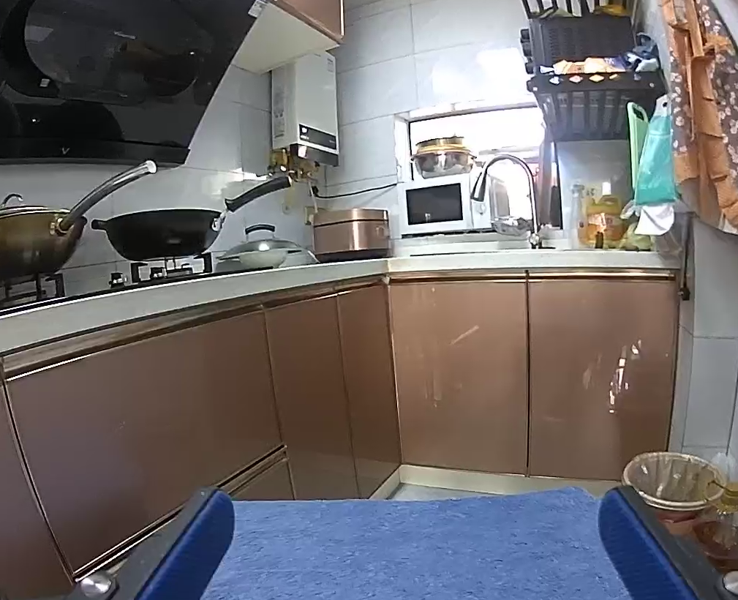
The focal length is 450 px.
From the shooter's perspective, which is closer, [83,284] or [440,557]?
[440,557]

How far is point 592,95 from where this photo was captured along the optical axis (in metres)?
1.138

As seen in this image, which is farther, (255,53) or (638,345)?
(255,53)

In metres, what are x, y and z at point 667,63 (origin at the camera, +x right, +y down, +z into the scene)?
(0.740, -0.654, 0.861)

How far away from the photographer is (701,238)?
0.864 meters

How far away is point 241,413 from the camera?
2.821 ft

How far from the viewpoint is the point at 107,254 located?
1135 millimetres

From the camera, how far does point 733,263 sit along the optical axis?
2.707ft

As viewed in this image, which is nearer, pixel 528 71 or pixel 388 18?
pixel 528 71

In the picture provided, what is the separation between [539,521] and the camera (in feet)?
1.637

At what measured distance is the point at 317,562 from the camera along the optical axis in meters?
0.476

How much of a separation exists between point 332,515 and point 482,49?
1968 millimetres

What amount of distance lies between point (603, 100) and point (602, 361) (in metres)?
0.817

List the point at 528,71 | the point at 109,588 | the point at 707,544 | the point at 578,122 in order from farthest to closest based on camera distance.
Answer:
the point at 578,122, the point at 528,71, the point at 707,544, the point at 109,588

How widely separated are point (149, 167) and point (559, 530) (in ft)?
2.604

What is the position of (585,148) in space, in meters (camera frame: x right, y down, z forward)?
(0.856, -0.646, 1.609)

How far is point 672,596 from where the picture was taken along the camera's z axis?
0.057 meters

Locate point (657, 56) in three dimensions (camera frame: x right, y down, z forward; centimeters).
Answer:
(77.8, -72.9, 94.3)

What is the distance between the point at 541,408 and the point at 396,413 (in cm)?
49.3

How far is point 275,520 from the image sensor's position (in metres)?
0.577

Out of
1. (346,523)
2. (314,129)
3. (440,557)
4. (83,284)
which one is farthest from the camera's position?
(314,129)

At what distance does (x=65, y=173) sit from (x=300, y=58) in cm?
111.8

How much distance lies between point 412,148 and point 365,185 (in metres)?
0.281
